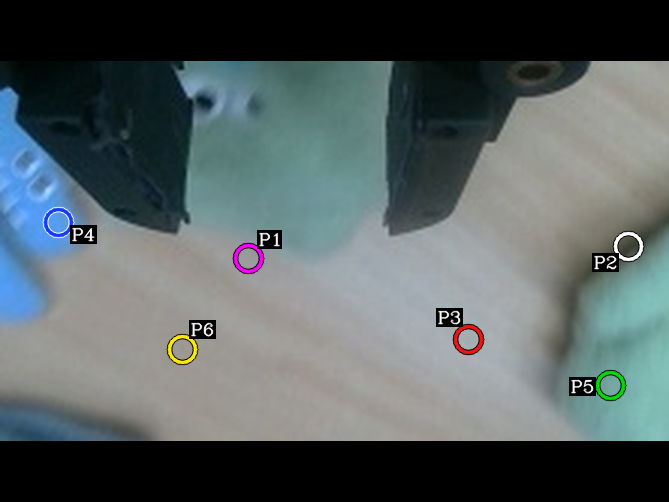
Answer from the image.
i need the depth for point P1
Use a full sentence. Point P1 lies at roughly 17.9 centimetres from the camera.
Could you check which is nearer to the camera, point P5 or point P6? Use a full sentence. Of point P5 and point P6, the lower depth value goes to point P5.
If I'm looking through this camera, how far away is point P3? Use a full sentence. From where the picture was taken, point P3 is about 19.2 centimetres away.
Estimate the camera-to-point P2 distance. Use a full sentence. Point P2 appears at a camera distance of 17.5 centimetres.
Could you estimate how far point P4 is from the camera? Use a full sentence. The distance between the lens and point P4 is 16.7 centimetres.
